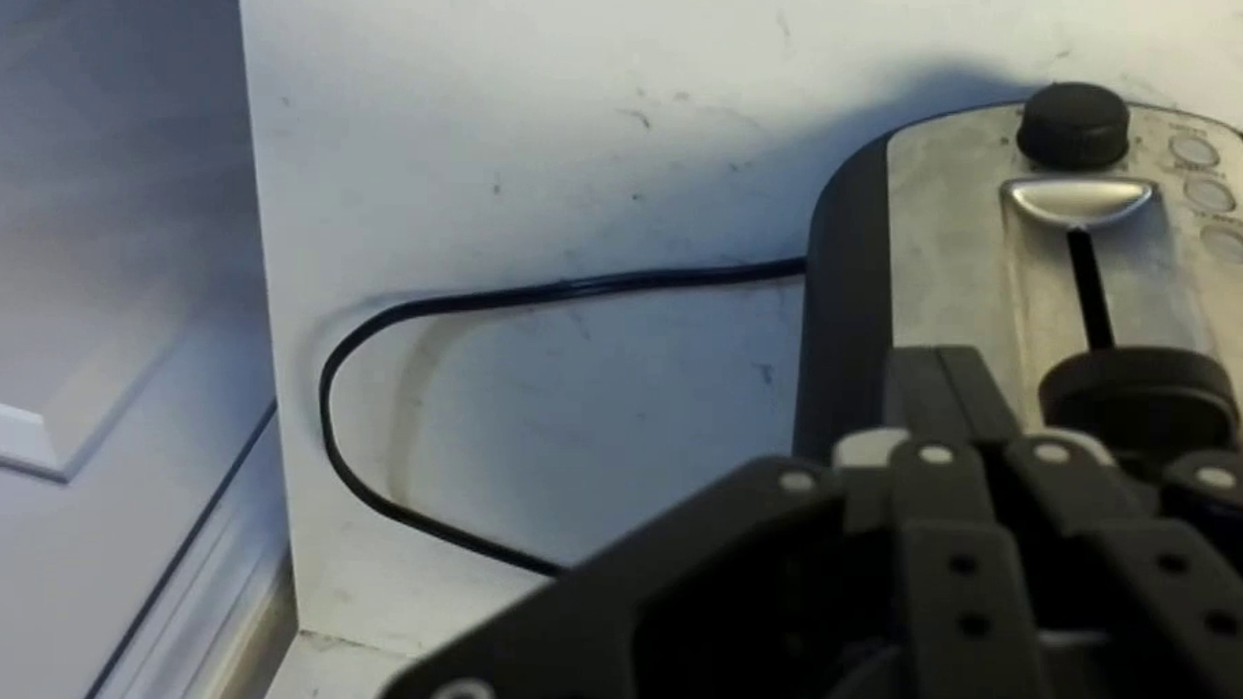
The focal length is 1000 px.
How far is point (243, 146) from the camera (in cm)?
90.5
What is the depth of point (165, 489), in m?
0.66
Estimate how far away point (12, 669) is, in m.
0.56
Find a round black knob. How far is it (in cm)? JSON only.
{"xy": [1074, 115], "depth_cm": 26.3}
